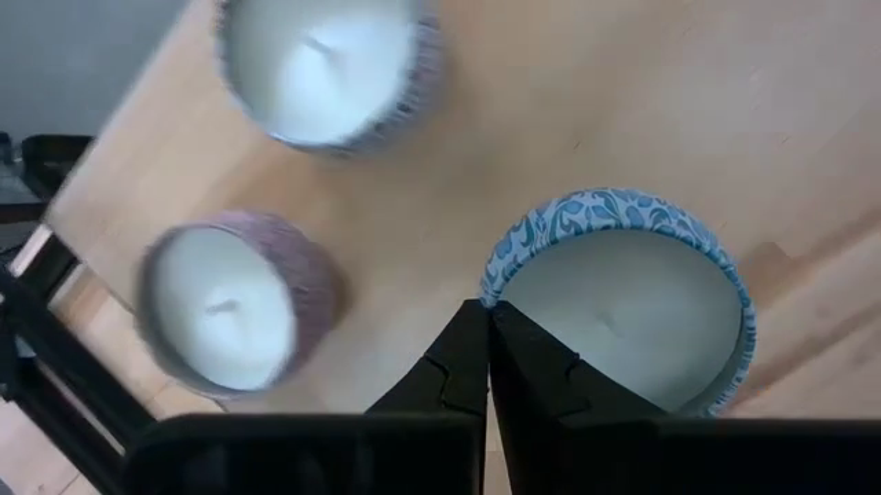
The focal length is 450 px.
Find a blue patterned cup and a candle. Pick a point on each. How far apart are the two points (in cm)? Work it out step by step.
Blue patterned cup: pixel (610, 266), depth ≈ 10.7 cm
Candle: pixel (237, 300), depth ≈ 14.6 cm
Gap in the image plane ≈ 10.9 cm
Depth gap = 14.6 - 10.7 = 3.9 cm
Total distance = √(gap in the image plane² + depth gap²) = √(10.9² + 3.9²) = 11.6 cm
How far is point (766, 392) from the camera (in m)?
0.284
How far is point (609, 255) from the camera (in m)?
0.106
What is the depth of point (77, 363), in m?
0.374
